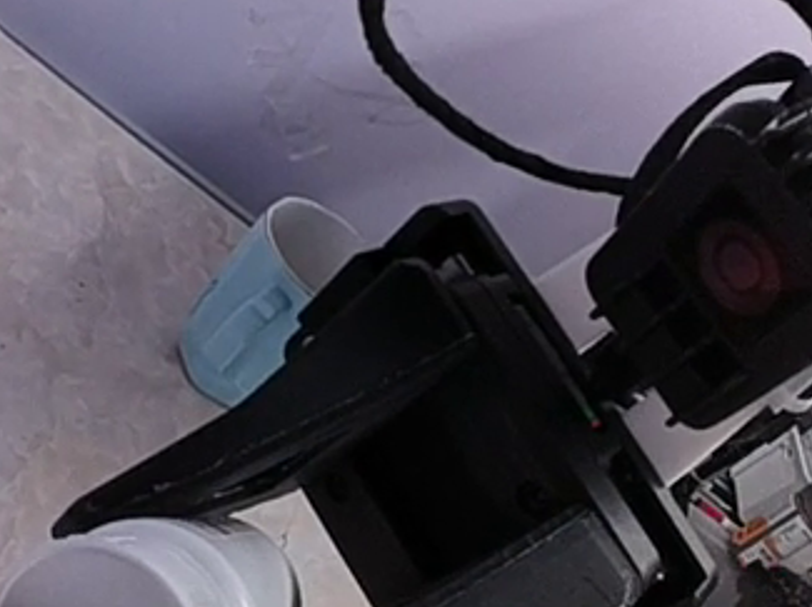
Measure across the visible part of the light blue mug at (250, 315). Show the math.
Real size ≈ 12.5 cm
Edge pixels: (200, 388), (325, 210)
Apparent size = √((325 - 200)² + (388 - 210)²) = 218 px
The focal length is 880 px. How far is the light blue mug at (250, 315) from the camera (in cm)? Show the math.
Depth = focal length · real size / apparent size = 880 · 12.5 / 218 = 50.5 cm
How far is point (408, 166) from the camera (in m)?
0.717
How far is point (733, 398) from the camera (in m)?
0.121
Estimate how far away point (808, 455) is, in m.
0.809
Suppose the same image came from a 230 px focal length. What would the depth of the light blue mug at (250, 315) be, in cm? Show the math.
Depth = focal length · real size / apparent size = 230 · 12.5 / 218 = 13.2 cm
